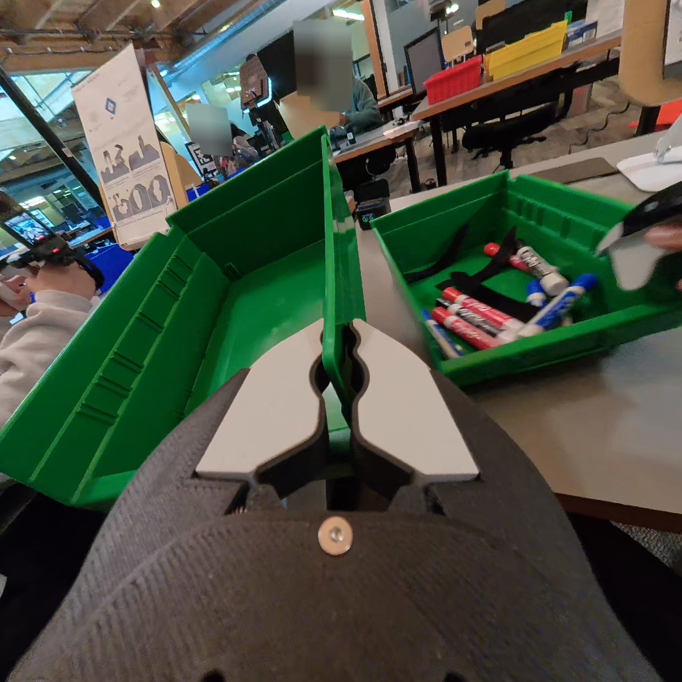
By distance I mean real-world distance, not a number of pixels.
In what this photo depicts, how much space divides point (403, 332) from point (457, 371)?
0.144 metres

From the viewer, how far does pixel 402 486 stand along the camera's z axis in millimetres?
66

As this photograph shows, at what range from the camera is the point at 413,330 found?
1.249 feet

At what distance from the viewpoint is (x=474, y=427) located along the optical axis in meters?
0.075

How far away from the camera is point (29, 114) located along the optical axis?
1085 mm

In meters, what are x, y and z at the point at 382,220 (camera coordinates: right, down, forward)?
(0.063, -0.186, 0.440)

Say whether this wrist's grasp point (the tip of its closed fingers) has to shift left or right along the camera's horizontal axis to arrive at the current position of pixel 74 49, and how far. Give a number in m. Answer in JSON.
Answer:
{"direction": "left", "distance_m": 4.440}

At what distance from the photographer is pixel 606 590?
233 millimetres

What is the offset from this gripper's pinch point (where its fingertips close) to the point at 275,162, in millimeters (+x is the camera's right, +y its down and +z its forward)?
(-66, -174, 148)

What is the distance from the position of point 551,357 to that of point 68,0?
7.631m

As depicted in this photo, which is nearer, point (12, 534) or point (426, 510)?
point (426, 510)

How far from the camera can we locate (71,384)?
19.2cm

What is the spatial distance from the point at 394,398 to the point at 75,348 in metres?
0.236

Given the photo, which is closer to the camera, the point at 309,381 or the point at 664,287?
the point at 309,381

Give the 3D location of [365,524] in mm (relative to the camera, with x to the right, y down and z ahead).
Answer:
(4, 33, 52)

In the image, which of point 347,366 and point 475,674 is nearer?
point 475,674

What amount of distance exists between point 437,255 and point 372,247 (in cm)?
18.4

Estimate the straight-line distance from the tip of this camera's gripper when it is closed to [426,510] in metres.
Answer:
0.098

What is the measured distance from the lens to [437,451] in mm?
69

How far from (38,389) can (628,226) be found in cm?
43.4

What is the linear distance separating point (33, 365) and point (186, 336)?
1.103 ft

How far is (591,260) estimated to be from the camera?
0.949 feet

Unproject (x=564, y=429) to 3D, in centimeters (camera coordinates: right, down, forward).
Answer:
(18.4, 7.3, 23.6)

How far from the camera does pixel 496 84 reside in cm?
133.1

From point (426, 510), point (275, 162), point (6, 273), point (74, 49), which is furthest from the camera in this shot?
point (74, 49)

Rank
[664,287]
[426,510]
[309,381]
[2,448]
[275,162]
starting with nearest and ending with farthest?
[426,510] < [309,381] < [2,448] < [664,287] < [275,162]

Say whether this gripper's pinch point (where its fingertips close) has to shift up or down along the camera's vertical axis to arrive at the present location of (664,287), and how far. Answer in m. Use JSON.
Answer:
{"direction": "up", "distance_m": 0.033}
